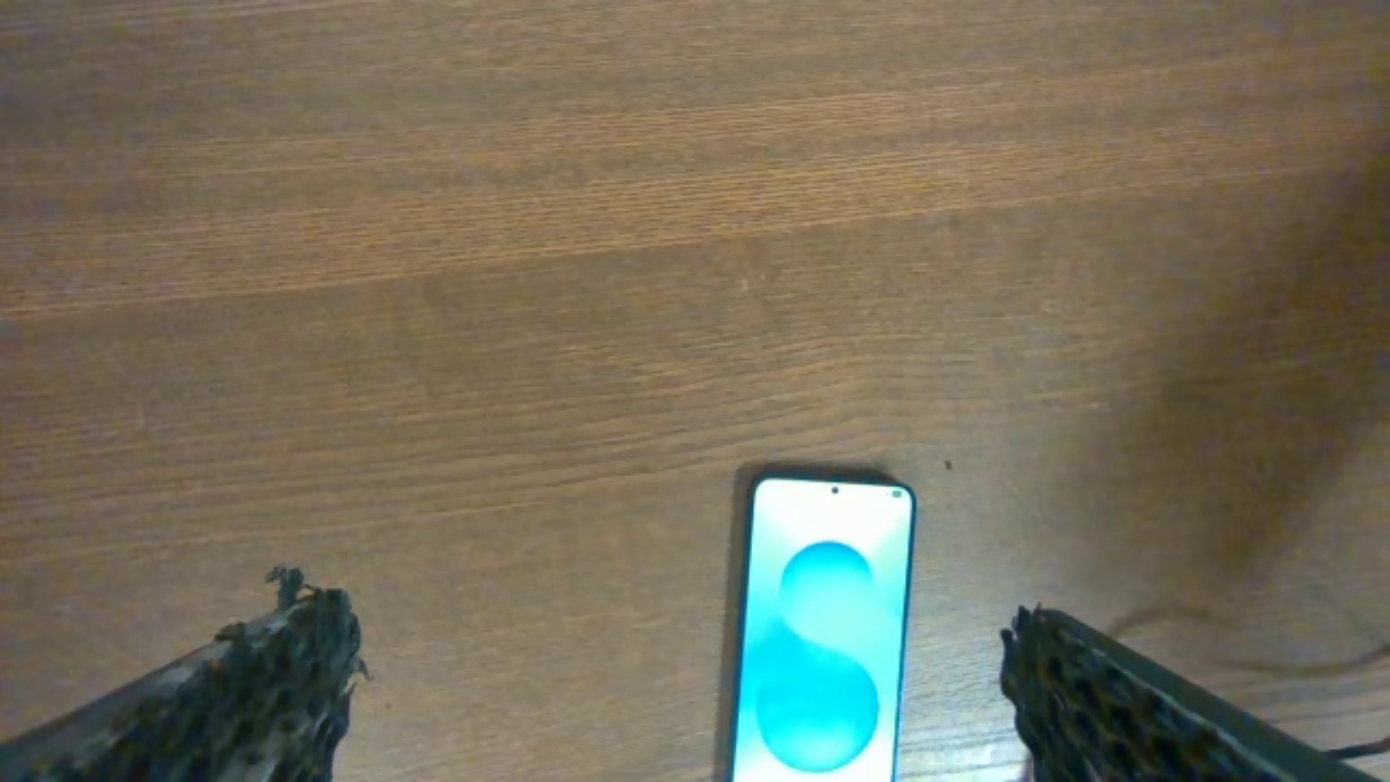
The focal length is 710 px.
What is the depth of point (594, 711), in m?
0.312
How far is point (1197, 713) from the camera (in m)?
0.068
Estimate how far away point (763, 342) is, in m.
0.326
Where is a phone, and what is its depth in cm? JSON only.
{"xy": [828, 576], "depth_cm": 31.8}
